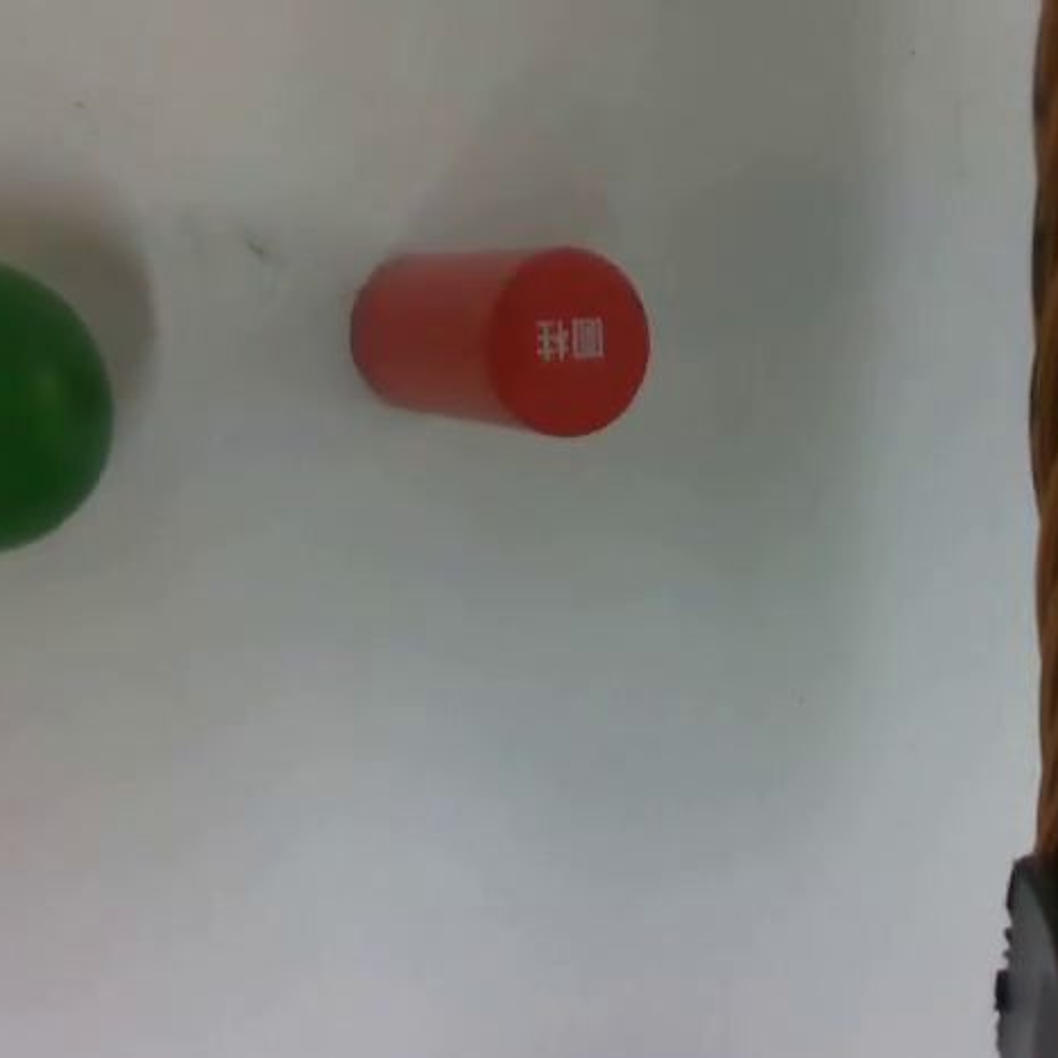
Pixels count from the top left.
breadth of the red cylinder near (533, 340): 27 mm
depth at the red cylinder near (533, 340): 216 mm
